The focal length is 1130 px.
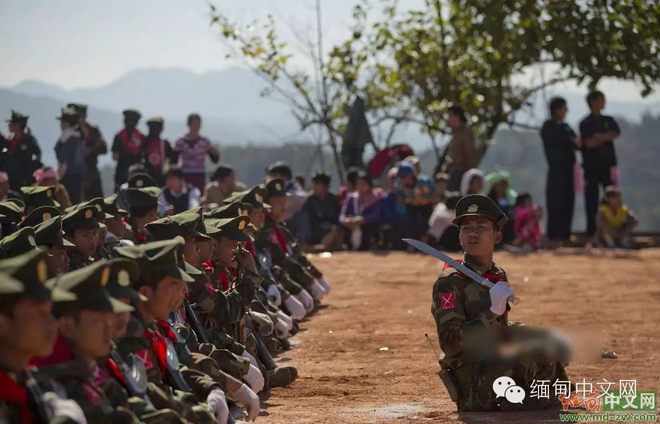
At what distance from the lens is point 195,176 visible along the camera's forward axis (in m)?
18.2

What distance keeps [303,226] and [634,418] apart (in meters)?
12.6

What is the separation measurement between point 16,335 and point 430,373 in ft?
16.2

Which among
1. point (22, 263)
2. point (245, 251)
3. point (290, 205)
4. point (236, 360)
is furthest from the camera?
point (290, 205)

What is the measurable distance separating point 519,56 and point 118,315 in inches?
692

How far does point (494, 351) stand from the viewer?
6969 mm

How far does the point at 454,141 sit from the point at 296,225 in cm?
301

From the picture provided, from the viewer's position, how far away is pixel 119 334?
484cm

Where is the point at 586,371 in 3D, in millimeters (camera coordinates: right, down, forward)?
(1931, 1203, 8500)

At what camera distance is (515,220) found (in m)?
18.2

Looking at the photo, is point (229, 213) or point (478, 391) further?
point (229, 213)

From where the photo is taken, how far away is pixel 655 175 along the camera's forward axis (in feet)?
165

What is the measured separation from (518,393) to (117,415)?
310 centimetres

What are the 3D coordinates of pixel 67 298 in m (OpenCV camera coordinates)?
(-1.04, 0.34, 4.45)

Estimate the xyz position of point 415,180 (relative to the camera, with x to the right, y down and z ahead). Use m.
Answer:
(1.43, -0.53, 18.81)

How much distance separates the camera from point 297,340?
410 inches

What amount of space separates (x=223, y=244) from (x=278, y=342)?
196cm

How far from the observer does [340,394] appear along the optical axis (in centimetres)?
784

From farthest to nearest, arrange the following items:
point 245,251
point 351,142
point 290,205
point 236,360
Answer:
1. point 351,142
2. point 290,205
3. point 245,251
4. point 236,360

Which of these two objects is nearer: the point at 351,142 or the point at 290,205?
the point at 290,205

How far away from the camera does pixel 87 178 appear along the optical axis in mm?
17562

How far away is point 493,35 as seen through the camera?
20.1 meters

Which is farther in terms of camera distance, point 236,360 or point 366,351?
point 366,351
